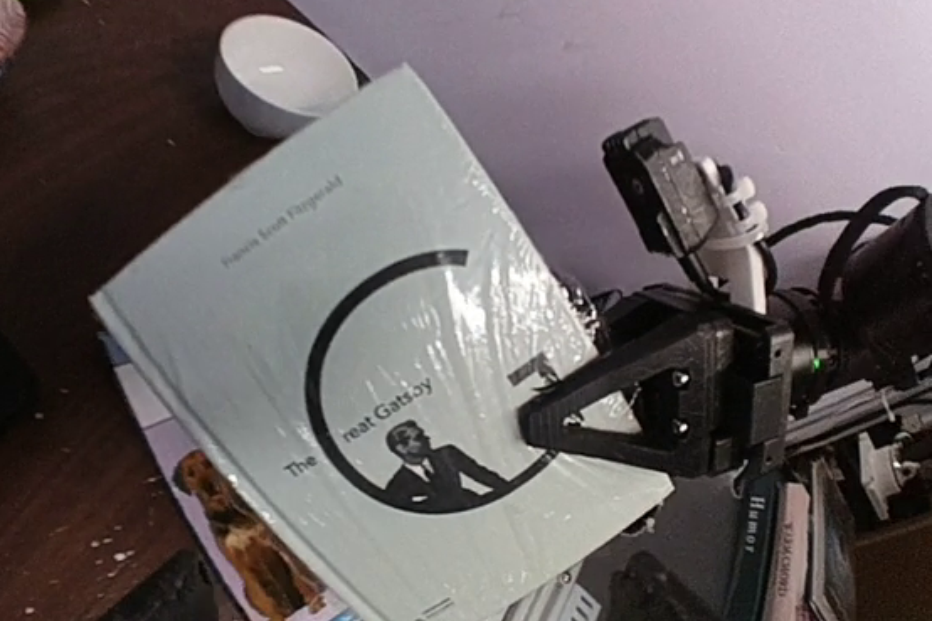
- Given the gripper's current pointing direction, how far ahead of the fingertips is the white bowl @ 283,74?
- 418 millimetres
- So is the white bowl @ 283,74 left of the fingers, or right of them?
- left
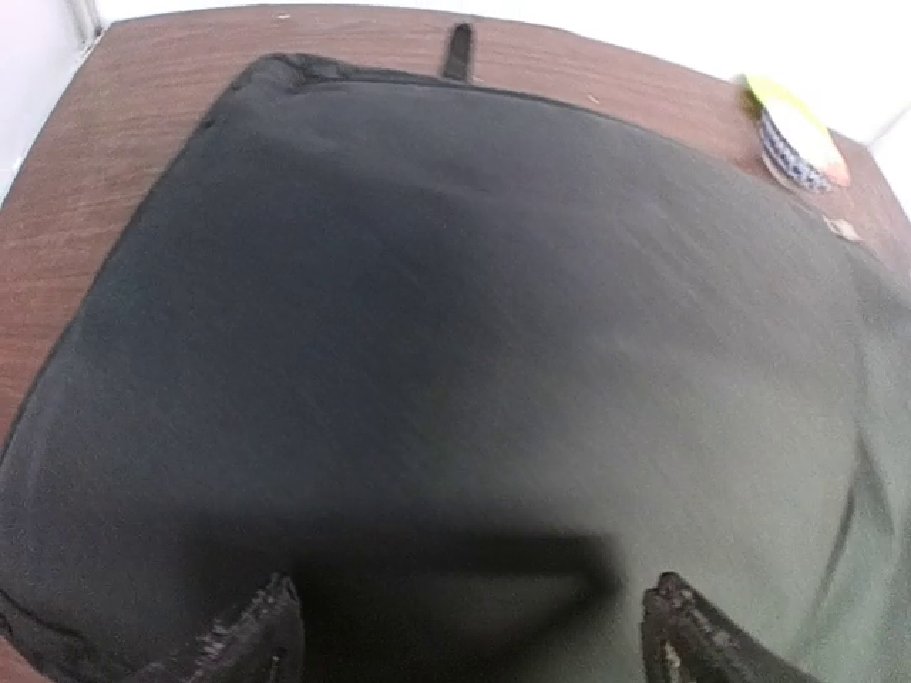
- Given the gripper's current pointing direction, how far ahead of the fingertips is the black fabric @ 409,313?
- 64 millimetres
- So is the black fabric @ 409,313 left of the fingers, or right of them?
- left
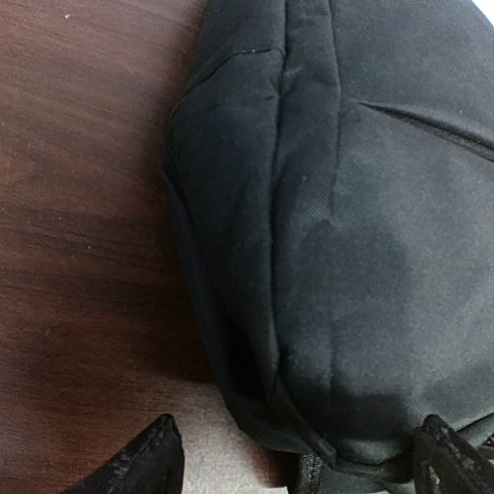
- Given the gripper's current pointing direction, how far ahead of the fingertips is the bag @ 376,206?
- 35 millimetres
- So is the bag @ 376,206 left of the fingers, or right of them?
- right
